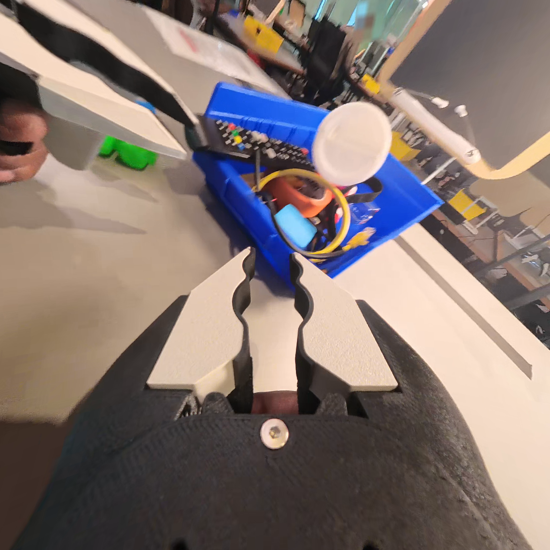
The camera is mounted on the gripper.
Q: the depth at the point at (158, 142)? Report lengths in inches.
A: 5.2 inches.
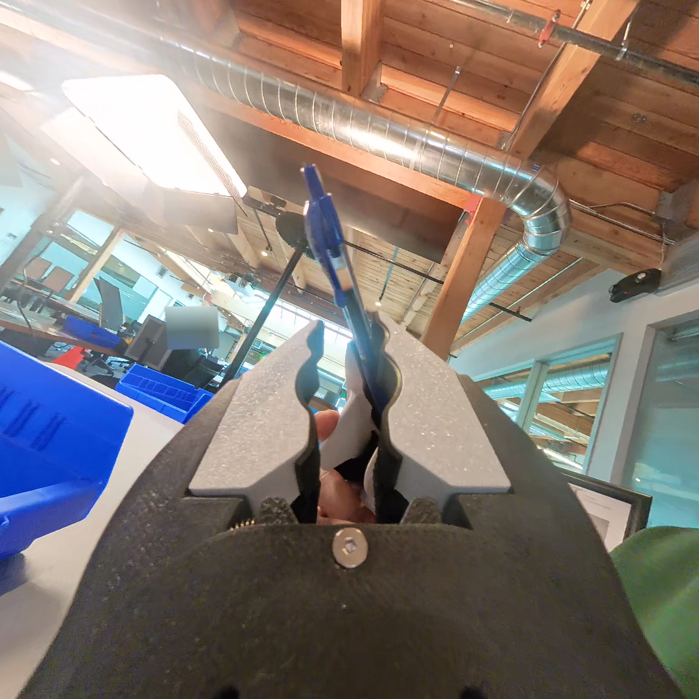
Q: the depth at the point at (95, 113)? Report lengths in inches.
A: 20.9 inches.
